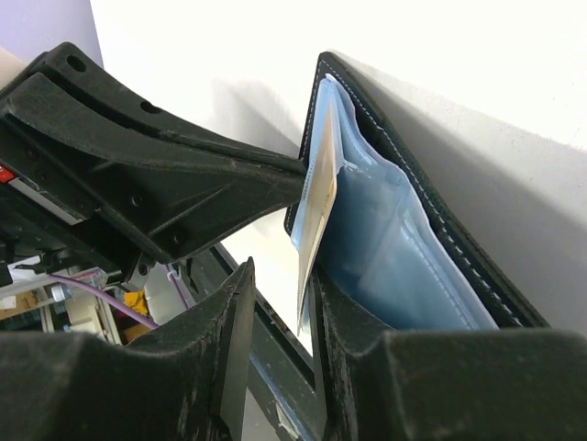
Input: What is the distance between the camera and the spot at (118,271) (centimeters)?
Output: Approx. 17.5 centimeters
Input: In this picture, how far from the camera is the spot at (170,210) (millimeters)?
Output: Approx. 171 millimeters
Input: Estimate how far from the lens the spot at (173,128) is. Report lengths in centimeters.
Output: Approx. 16.0 centimeters
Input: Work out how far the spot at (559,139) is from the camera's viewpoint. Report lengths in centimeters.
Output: Approx. 8.9 centimeters
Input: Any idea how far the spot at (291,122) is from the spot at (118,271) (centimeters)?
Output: Approx. 11.3 centimeters
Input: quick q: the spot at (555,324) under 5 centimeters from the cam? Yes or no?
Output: No
